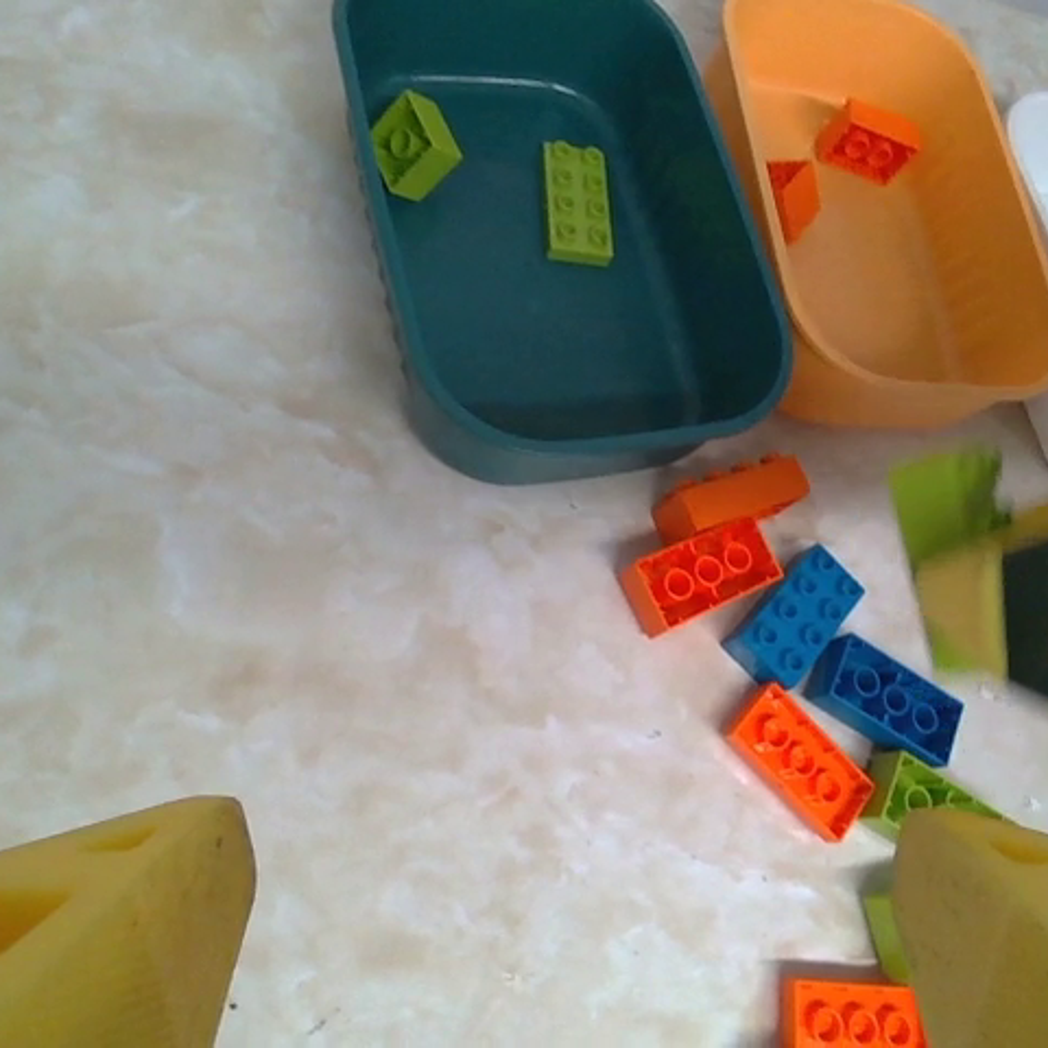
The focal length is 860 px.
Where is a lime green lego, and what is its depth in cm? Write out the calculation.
Location: (415, 147)
Edge pixels: (381, 116), (443, 178)
Size in pixels = sqrt((443 - 381)^2 + (178 - 116)^2) = 88 px
Actual size: about 3.9 cm
Distance = focal length * actual size / size in pixels = 860 * 3.9 / 88 = 38.1 cm
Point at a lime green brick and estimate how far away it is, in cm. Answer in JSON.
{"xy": [872, 900], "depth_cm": 35.4}
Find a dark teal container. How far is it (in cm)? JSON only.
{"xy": [551, 370], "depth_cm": 39.5}
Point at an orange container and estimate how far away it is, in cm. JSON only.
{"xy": [924, 311], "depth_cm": 48.4}
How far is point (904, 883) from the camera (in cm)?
9.3
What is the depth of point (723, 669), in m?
0.377
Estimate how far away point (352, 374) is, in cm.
36.7
